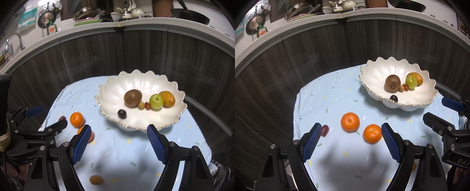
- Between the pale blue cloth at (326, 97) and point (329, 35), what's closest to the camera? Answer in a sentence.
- The pale blue cloth at (326, 97) and point (329, 35) differ in depth, and the closer of them is the pale blue cloth at (326, 97).
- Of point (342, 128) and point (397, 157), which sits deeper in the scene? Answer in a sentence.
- Of the two, point (342, 128) and point (397, 157), the farther is point (342, 128).
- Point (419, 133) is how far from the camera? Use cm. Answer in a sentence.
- From the lens, point (419, 133) is about 18 cm away.
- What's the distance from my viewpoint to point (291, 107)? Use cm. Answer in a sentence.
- Point (291, 107) appears at a camera distance of 44 cm.
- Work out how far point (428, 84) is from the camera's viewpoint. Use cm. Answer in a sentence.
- Seen from the camera, point (428, 84) lies at a depth of 25 cm.
